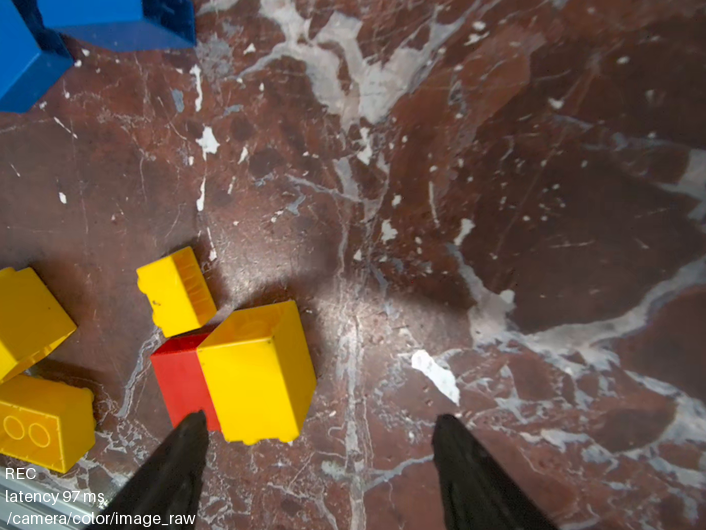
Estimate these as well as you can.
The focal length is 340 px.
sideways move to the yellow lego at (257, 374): Left 0.8 inches
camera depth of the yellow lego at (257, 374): 5.0 inches
